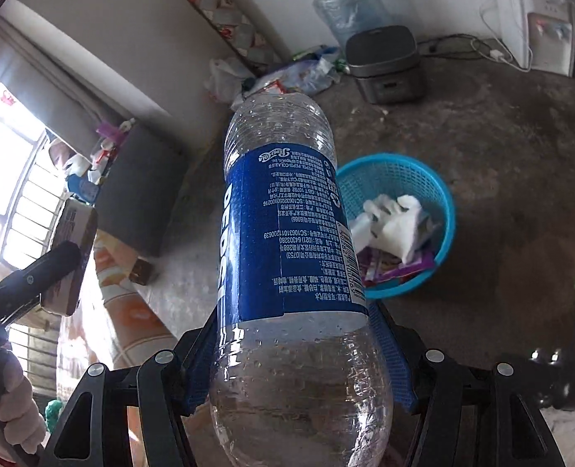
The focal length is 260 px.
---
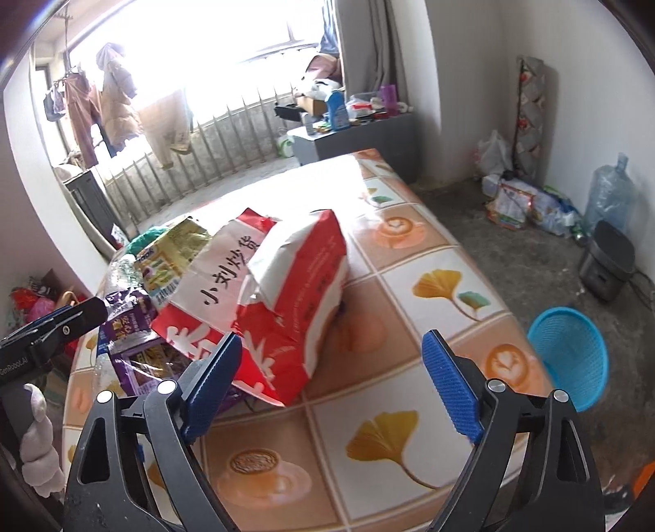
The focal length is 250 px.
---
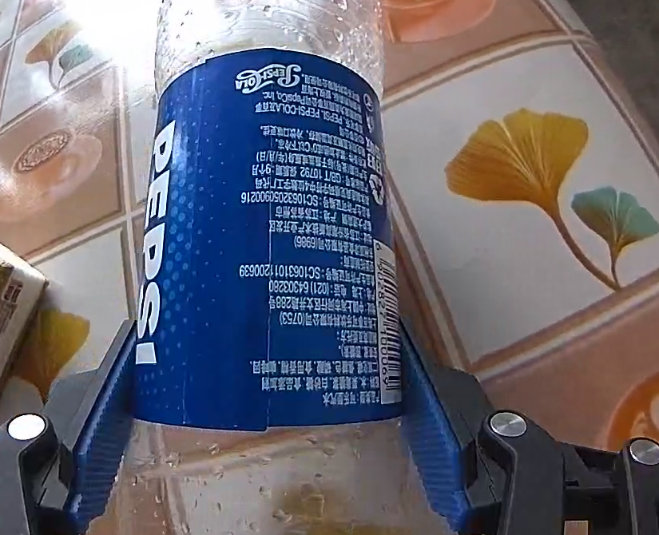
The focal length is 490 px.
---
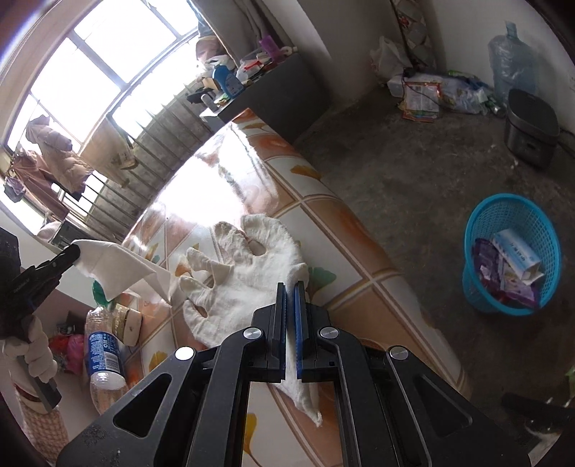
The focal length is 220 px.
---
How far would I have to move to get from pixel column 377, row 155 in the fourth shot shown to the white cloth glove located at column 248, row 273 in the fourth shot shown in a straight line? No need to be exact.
It's about 822 mm.

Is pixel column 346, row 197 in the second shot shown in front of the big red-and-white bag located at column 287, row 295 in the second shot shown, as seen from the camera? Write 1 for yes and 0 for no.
0

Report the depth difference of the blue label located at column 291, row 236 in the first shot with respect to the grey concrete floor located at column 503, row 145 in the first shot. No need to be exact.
Something like -391 mm.

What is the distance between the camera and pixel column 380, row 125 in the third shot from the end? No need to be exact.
1012 mm or so.

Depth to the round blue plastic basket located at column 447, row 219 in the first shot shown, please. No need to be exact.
323 mm from the camera.

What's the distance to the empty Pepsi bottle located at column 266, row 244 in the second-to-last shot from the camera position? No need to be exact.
Looks like 85 mm.

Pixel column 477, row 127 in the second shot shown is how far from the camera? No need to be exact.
Depth: 1057 mm.

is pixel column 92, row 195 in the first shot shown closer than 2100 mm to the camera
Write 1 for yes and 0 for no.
1

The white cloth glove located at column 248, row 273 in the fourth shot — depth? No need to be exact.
Roughly 171 mm from the viewpoint.

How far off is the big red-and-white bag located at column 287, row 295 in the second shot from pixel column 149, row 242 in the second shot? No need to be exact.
Straight line: 347 mm.

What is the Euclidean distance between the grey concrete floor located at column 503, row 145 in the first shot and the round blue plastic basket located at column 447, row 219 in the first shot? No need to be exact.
roughly 449 mm

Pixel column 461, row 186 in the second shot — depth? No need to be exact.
Looks like 1212 mm.

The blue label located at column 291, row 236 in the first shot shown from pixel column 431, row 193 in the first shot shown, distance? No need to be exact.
Looks like 392 mm.

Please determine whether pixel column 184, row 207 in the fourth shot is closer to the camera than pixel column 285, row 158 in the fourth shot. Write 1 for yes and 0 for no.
0

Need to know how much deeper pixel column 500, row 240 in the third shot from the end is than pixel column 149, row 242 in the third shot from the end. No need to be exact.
Something like 547 mm.

